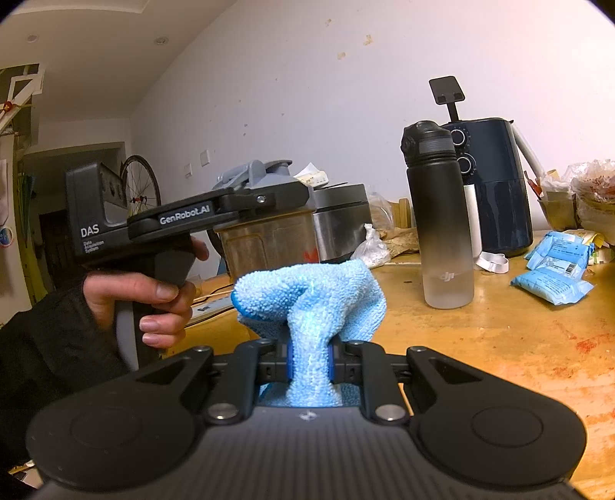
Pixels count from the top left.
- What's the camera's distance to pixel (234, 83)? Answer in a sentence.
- Pixel (234, 83) has a depth from the camera of 1.39m.
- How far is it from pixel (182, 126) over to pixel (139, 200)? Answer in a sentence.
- The segment joining pixel (182, 126) and pixel (139, 200) has a length of 0.78m.
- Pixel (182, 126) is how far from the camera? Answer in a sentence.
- The estimated depth of pixel (182, 126) from the camera is 1.78m.
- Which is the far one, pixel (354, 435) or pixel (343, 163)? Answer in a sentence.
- In this photo, of pixel (354, 435) and pixel (343, 163), the more distant one is pixel (343, 163).
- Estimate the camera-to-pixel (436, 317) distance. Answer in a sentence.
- From where the picture was taken, pixel (436, 317) is about 0.33m away.
